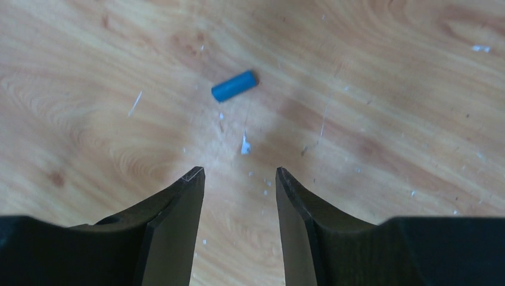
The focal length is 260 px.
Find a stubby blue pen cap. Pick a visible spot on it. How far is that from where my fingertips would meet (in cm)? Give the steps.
Where the fingertips would meet: pixel (239, 175), depth ≈ 14.9 cm
Stubby blue pen cap: pixel (237, 84), depth ≈ 17.6 cm
Forward = object depth - fingertip depth = 17.6 - 14.9 = 2.7 cm
Right of the fingertips ≈ -0.3 cm
Down from the fingertips ≈ -5.8 cm
Total distance = sqrt(forward^2 + right^2 + down^2) = sqrt(2.7^2 + (-0.3)^2 + (-5.8)^2) = 6.4 cm
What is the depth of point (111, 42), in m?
0.197
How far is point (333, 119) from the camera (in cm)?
17.6
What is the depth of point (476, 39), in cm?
15.4
